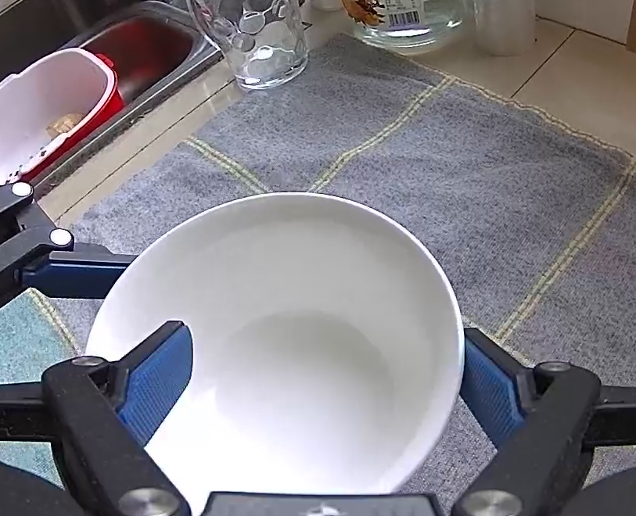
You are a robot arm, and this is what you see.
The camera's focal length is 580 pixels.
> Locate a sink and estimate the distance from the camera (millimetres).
(28, 40), 858 millimeters
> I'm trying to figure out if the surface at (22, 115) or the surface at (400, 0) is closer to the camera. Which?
The surface at (400, 0).
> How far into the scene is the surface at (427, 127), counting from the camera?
368 millimeters.
